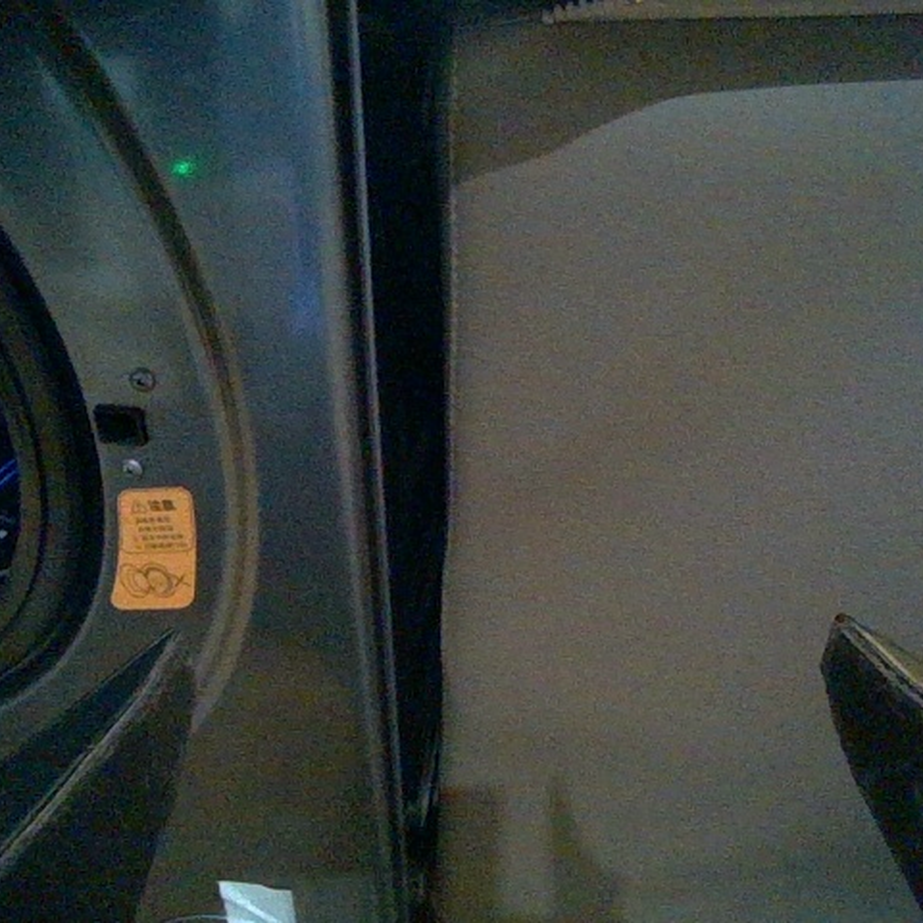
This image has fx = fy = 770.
Input: From the viewpoint of someone looking back toward the camera, is the washing machine at [129, 264] on their right or left? Format: JSON
Output: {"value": "right"}
Input: Would the test x < width / 2 evaluate to true for the washing machine at [129, 264]? Format: JSON
Output: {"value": "yes"}
